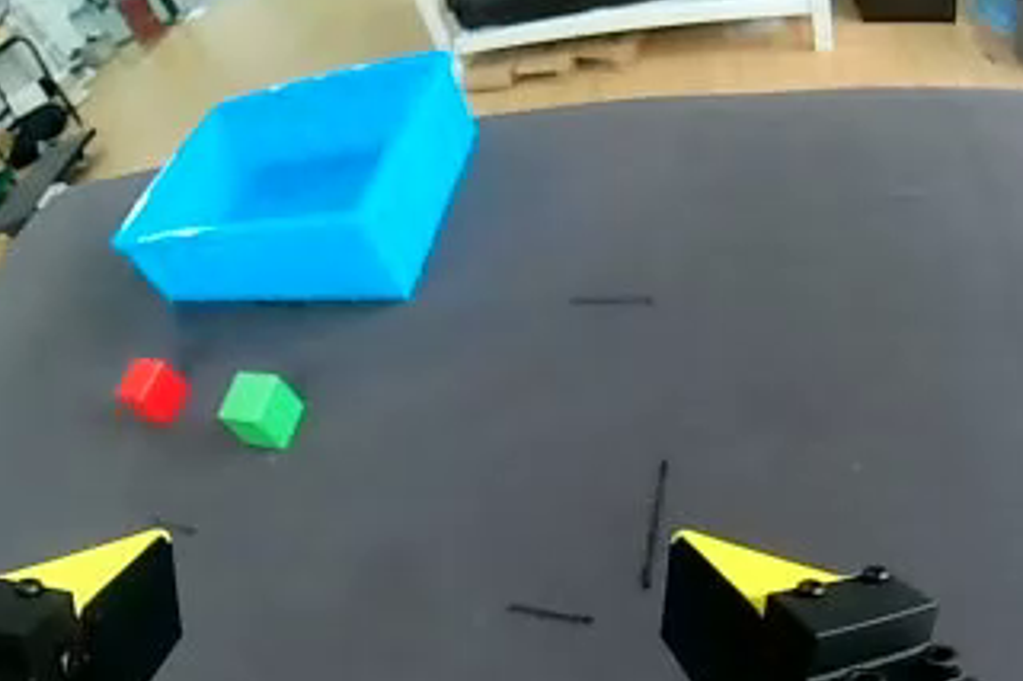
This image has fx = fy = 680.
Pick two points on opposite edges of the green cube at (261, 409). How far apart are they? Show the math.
Actual span ≈ 4.5 cm
Edges: (228, 393), (299, 428)
Apparent span = √((299 − 228)² + (428 − 393)²) = 79 px
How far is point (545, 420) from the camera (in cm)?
31.4
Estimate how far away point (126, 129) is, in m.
2.897
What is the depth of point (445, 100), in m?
0.429
